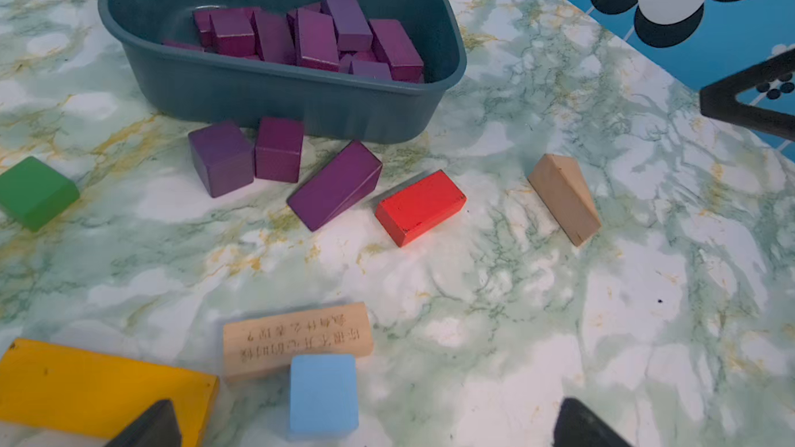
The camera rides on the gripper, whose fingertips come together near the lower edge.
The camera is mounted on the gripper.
**Is the lettered bar at x=296, y=339 within 3.5 cm of the gripper's line of approach? Answer yes or no.**
no

**The gripper needs to line up with the cube at x=324, y=401; what side-to-side move does that take in cm? Positive means right.**
-1.6

**sideways move needed to align with the plank at x=76, y=389 in cm? Positive means right.**
-12.2

**how far in front of the tool tip is the cube at x=324, y=401, along the approach
[cm]**
5.4

